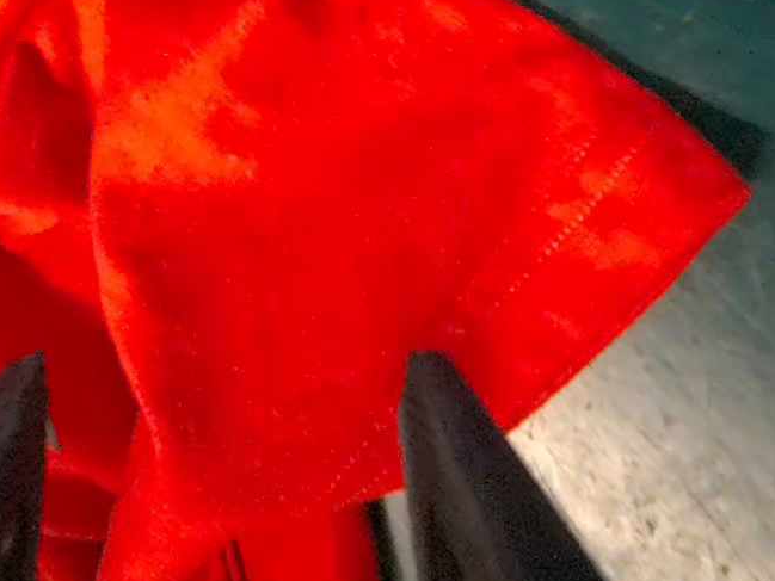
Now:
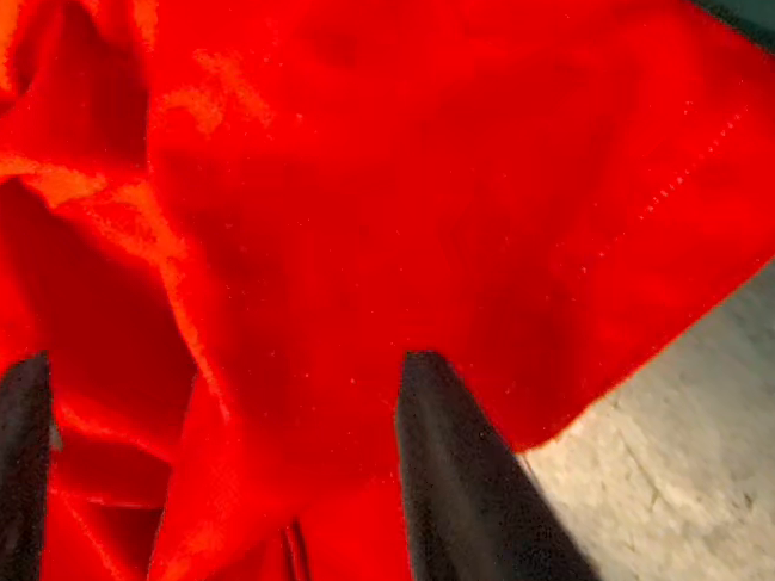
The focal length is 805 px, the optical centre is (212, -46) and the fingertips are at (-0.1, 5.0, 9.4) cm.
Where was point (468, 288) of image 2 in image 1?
[387, 322]
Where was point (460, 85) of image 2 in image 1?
[381, 127]
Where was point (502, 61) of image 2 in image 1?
[419, 104]
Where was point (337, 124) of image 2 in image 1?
[266, 166]
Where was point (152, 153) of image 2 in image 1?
[93, 192]
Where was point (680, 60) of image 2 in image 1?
[577, 104]
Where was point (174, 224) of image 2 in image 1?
[115, 261]
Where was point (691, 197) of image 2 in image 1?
[589, 235]
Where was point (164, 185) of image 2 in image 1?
[105, 223]
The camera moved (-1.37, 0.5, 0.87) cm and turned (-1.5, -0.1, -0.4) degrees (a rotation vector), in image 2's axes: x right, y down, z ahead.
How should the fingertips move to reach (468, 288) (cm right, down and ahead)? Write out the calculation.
Same point in image 1: (387, 322)
Lens distortion: small
Without the rotation = (387, 322) rotated by (1.5, 0.1, 0.4) degrees = (384, 298)
Parallax in x = 384 - 468 = -84 px
Pixels from centre = 384 - 212 = 172 px
Depth = (focal length · move right - pixels from centre · move ahead) / parallax = (805 · (-1.37) - 172 · 0.87) / (-84) = (-1102.85 - 149.64) / (-84) = -1252.49 / (-84) = 14.9 cm
Right of the camera ≈ 4.8 cm
Down from the camera ≈ 5.8 cm
Offset = (right, down, depth) - fingertips = (4.8, 5.8, 14.9) - (-0.1, 5.0, 9.4) = (4.9, 0.8, 5.5) cm
Between the fingers? no
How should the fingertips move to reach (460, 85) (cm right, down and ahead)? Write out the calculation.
Same point in image 1: (381, 127)
Lens distortion: small
Without the rotation = (381, 127) rotated by (1.5, 0.1, 0.4) degrees = (380, 106)
Parallax in x = 380 - 460 = -80 px
Pixels from centre = 380 - 212 = 168 px
Depth = (focal length · move right - pixels from centre · move ahead) / parallax = (805 · (-1.37) - 168 · 0.87) / (-80) = (-1102.85 - 146.16) / (-80) = -1249.01 / (-80) = 15.6 cm
Right of the camera = (x - centre x) · depth / focal length = (460 - 212) · 15.6 / 805 = 4.8 cm
Down from the camera = (y - centre y) · depth / focal length = (85 - (-46)) · 15.6 / 805 = 2.5 cm
Offset = (right, down, depth) - fingertips = (4.8, 2.5, 15.6) - (-0.1, 5.0, 9.4) = (4.9, -2.5, 6.2) cm
Between the fingers? no
